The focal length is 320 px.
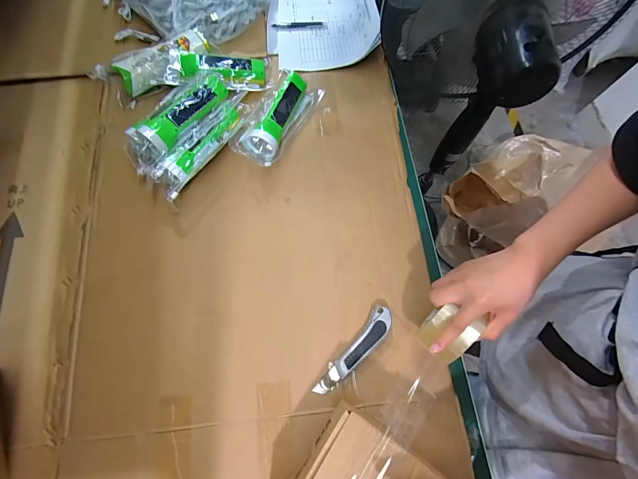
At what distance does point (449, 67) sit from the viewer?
2.186ft

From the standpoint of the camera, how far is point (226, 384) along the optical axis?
478 millimetres

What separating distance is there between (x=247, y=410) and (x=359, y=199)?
14.97 inches

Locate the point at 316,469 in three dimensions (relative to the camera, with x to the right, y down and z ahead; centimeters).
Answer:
(-0.3, 24.1, 33.9)

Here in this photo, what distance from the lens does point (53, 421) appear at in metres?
0.461

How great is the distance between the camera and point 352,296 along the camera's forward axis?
51.9 centimetres

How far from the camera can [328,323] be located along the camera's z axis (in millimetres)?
507

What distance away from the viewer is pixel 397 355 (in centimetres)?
49.0

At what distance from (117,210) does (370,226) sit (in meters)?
0.438

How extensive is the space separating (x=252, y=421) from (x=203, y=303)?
19.2 cm

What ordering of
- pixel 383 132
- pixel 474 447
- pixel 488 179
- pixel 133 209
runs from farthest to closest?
pixel 488 179
pixel 383 132
pixel 133 209
pixel 474 447

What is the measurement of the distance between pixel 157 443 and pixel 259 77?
633 mm

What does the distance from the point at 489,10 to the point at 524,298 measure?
49.4 cm

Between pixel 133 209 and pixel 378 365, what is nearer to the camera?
pixel 378 365

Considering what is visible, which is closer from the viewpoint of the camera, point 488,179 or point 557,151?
point 488,179

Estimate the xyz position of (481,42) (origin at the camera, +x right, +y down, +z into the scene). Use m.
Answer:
(0.289, -0.352, 0.574)

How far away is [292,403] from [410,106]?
144.8 cm

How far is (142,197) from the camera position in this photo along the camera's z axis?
0.554m

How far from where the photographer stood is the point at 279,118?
0.570 metres

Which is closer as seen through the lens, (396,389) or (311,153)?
(396,389)

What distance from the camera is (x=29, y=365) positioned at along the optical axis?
0.485m

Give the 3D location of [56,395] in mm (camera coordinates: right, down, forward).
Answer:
(-383, 227, 470)

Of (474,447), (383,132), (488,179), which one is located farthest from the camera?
(488,179)
